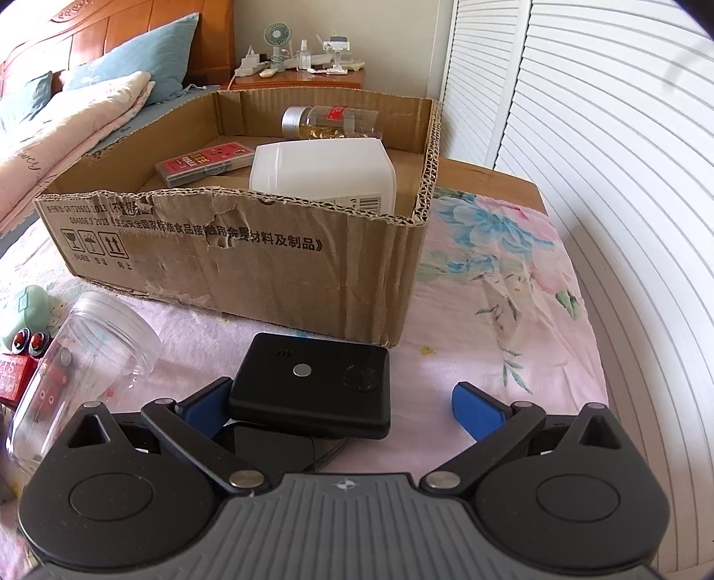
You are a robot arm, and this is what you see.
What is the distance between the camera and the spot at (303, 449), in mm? about 114 millimeters
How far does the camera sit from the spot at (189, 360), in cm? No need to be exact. about 16 centimeters
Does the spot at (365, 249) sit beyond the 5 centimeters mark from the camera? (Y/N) Y
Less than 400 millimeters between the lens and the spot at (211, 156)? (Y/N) Y
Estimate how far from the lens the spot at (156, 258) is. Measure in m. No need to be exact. about 0.15 meters
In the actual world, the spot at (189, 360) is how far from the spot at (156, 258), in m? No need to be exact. about 0.06 meters
